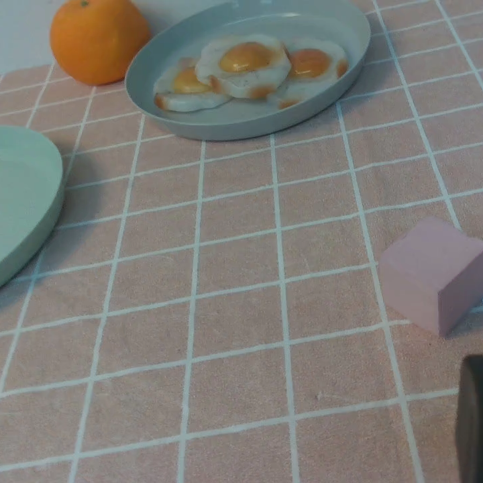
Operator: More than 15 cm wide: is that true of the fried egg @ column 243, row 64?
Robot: no
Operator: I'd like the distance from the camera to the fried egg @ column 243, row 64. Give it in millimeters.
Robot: approx. 445 mm
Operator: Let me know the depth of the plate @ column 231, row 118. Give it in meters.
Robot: approx. 0.435 m
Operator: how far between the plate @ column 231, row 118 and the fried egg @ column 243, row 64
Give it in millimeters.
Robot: approx. 43 mm
